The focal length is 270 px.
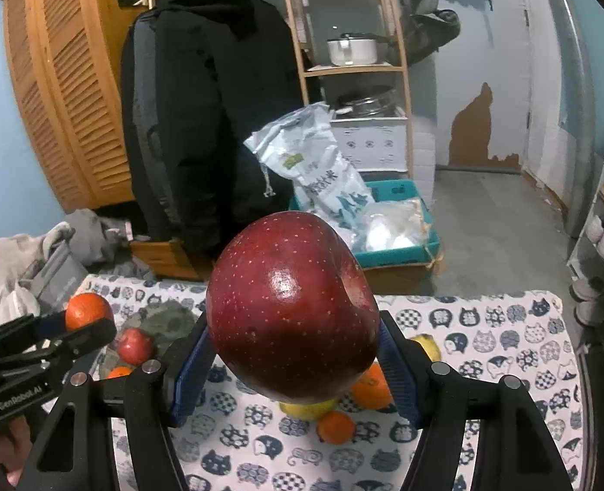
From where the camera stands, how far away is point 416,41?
555 mm

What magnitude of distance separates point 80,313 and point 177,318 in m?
0.363

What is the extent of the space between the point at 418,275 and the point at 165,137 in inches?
26.86

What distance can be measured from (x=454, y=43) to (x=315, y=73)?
1.050 metres

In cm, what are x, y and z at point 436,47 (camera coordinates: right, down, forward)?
(40.4, -58.8, 55.8)

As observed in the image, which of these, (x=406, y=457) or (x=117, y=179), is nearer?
(x=406, y=457)

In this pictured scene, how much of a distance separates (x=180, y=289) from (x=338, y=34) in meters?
0.974

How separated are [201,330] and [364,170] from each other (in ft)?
2.437

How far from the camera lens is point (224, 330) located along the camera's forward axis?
0.254 ft

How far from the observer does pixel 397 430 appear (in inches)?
10.91

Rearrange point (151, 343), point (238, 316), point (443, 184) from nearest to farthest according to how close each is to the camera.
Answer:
point (238, 316)
point (151, 343)
point (443, 184)

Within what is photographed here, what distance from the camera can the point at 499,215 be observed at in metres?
1.076

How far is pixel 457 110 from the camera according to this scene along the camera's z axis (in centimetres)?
121.7

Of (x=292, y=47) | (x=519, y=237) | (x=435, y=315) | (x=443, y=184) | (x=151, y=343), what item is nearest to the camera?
(x=435, y=315)

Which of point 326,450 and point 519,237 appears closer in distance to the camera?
point 326,450

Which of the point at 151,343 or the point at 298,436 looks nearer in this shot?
the point at 298,436

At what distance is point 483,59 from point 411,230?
1.330 metres

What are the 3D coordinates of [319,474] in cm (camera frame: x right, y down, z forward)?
(2.5, 28.8, 24.5)

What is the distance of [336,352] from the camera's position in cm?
7.1

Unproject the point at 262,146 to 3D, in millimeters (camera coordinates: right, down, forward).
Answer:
(-82, -209, 537)

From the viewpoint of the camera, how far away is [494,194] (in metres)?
1.212

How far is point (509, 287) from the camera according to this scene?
0.776 meters

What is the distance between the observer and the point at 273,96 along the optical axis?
62.5cm
